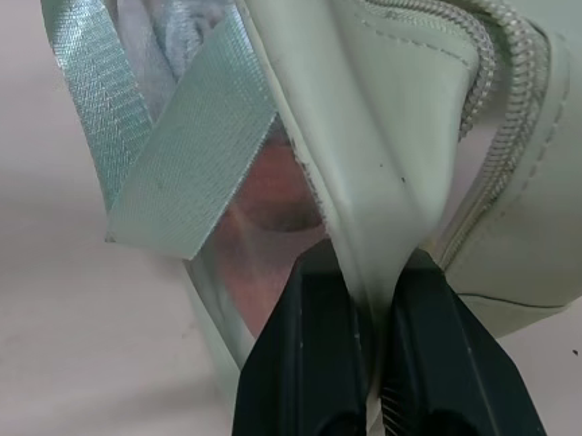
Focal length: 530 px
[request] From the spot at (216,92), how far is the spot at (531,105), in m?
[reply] 0.061 m
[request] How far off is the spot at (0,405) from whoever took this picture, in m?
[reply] 0.185 m
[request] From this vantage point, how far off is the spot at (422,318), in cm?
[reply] 6.7 cm
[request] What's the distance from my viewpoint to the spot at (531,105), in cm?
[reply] 8.1 cm
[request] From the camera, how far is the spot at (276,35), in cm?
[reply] 7.5 cm
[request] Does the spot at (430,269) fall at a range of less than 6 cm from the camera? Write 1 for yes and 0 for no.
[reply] 0
